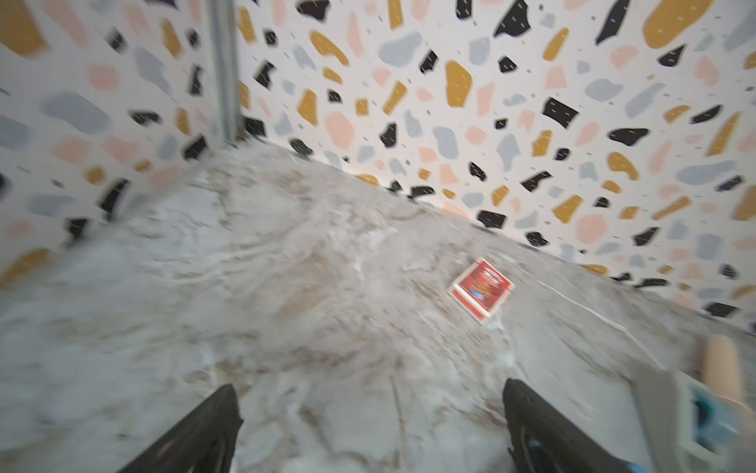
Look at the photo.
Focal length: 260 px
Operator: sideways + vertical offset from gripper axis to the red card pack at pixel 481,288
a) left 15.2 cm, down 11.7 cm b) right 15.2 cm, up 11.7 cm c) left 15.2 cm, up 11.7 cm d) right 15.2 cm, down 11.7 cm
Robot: d) right 15.2 cm, down 11.7 cm
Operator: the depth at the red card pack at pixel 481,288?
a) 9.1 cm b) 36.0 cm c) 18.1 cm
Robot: b) 36.0 cm
